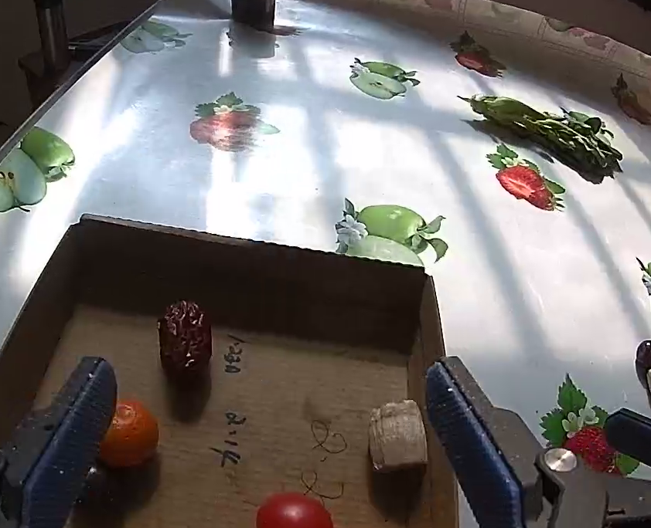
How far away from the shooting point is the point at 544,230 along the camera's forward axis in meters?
0.358

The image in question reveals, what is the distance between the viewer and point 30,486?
65 millimetres

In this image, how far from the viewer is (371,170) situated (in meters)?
0.371

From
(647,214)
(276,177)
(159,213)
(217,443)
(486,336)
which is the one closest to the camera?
(217,443)

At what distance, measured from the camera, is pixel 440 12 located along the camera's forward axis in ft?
1.896

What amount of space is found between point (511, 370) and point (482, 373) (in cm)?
2.0

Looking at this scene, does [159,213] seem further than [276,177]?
No

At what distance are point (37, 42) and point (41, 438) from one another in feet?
5.232

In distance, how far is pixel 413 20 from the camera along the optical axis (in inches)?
23.00

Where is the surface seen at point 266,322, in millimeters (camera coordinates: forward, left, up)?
(260, 32, -32)

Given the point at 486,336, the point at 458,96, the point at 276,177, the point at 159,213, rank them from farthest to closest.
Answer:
the point at 458,96 → the point at 276,177 → the point at 159,213 → the point at 486,336

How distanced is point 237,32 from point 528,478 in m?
0.572

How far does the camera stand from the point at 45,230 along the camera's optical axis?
0.275 meters

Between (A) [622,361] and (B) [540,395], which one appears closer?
(B) [540,395]

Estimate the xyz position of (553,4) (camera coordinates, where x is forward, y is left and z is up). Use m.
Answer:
(1.070, -0.657, 0.700)

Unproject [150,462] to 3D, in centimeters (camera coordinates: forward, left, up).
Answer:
(19.8, 7.9, -9.4)

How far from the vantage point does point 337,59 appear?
1.648 feet

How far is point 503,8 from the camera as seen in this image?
563mm

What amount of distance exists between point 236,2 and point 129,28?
0.465 ft

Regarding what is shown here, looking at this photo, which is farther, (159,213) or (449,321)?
(159,213)

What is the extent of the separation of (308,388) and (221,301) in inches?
2.76

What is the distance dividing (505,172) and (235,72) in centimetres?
28.2

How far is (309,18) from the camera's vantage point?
0.572 meters
